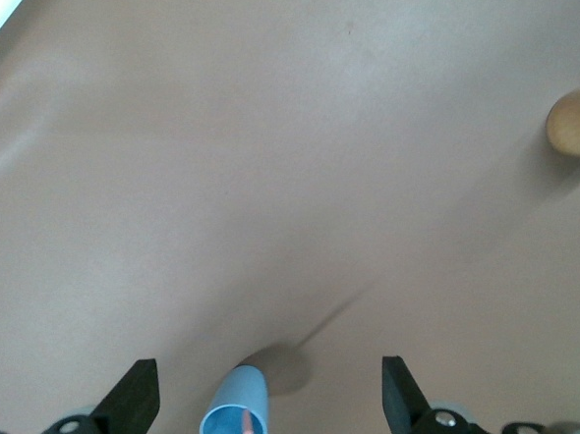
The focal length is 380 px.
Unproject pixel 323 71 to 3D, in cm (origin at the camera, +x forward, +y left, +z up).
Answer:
(46.0, -4.1, 17.6)

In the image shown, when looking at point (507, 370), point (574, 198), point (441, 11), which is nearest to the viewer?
point (441, 11)

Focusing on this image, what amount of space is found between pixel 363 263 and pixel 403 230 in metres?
0.068

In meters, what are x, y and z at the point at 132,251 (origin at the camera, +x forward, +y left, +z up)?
(0.510, 0.211, -0.047)

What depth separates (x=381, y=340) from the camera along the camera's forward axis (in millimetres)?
521

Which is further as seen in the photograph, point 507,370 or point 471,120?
point 507,370

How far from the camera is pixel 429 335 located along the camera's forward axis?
20.40 inches

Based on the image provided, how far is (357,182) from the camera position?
0.483 m

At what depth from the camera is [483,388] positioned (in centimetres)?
53.1

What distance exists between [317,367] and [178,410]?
0.704 feet

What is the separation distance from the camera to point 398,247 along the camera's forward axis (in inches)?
19.56

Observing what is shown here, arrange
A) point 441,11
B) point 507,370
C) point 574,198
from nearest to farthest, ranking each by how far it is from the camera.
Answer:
1. point 441,11
2. point 574,198
3. point 507,370

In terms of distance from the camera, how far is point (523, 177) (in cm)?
47.5

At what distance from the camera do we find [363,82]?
0.461m

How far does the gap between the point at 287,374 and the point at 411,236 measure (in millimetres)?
260

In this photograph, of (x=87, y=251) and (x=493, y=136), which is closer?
(x=493, y=136)

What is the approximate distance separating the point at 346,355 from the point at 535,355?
264mm

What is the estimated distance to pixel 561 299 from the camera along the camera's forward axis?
0.503 meters

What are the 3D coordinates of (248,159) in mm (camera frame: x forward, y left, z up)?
(482, 53, 72)

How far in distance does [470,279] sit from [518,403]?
207 millimetres

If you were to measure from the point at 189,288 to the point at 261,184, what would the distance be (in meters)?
0.173

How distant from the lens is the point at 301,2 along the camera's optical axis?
0.446 meters
